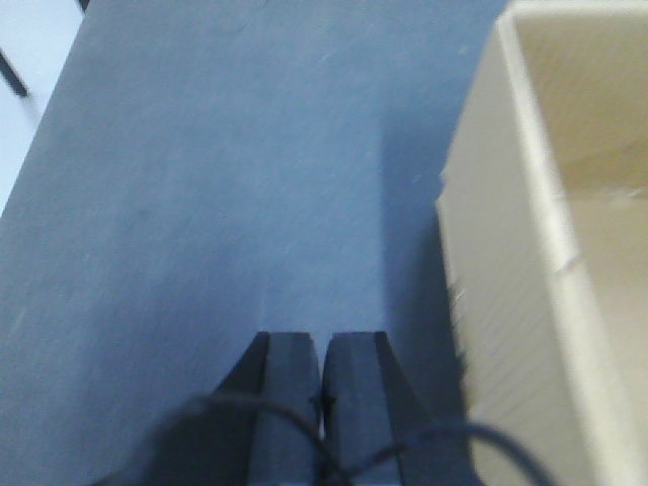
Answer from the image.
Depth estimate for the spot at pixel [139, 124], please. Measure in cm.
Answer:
about 53.0 cm
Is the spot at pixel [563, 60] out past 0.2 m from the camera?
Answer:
yes
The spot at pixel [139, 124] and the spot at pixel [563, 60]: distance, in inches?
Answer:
about 15.7 in
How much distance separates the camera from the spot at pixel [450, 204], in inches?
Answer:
about 16.7 in
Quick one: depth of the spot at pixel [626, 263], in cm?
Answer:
about 40.7 cm
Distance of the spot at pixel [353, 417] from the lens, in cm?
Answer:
about 8.3 cm
